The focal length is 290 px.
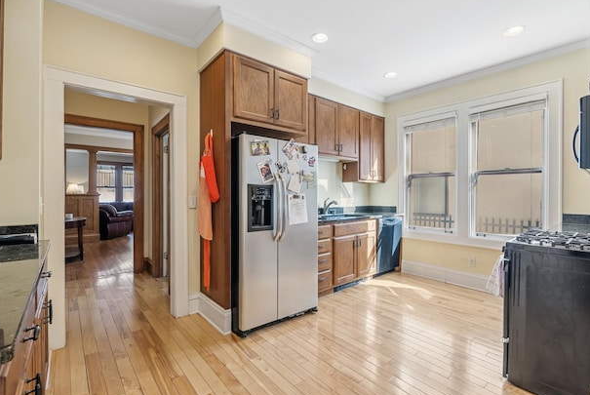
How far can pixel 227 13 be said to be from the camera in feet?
8.03

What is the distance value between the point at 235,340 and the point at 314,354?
0.67m

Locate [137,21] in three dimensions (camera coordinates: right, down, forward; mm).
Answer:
(-1368, -1531, 2527)

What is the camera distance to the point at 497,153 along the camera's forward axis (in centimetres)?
356

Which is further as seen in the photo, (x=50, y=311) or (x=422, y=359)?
(x=422, y=359)

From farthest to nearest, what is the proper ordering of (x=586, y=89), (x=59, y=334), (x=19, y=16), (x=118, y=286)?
(x=118, y=286), (x=586, y=89), (x=59, y=334), (x=19, y=16)

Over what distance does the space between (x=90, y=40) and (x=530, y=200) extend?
4.66 m

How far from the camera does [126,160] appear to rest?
32.3 feet

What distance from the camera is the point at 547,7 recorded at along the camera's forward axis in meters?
2.37

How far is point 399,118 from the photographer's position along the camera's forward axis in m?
4.47

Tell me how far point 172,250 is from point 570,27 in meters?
4.29

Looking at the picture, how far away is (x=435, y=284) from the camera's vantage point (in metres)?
3.85

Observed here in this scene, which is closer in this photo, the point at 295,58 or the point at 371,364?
the point at 371,364

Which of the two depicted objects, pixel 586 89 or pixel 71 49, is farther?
pixel 586 89

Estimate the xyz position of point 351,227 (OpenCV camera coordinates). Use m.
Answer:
(0.71, 0.38, 3.66)

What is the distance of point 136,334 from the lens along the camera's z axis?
2.50 meters

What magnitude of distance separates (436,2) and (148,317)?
3.77 metres

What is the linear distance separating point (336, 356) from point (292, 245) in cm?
99

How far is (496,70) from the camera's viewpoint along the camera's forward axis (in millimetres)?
3460

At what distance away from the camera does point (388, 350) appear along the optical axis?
225cm

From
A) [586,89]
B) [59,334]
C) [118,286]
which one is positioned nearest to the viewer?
[59,334]

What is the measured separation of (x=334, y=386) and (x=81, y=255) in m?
5.15

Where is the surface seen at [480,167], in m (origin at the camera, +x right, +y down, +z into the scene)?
(2.37, -0.39, 3.71)
